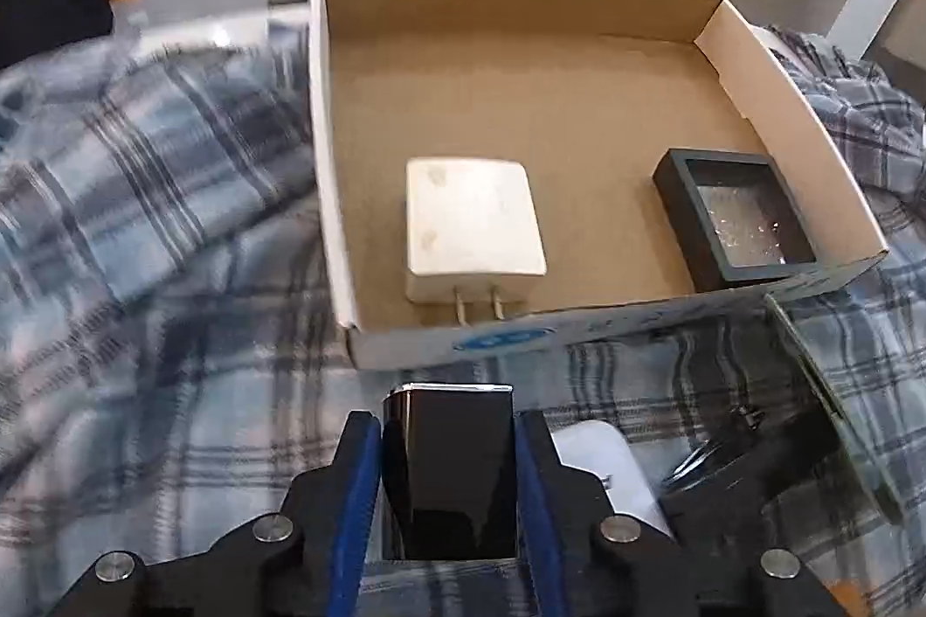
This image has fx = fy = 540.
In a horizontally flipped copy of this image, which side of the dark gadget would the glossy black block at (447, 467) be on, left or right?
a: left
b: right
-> b
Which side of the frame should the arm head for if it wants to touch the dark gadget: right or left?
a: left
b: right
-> b
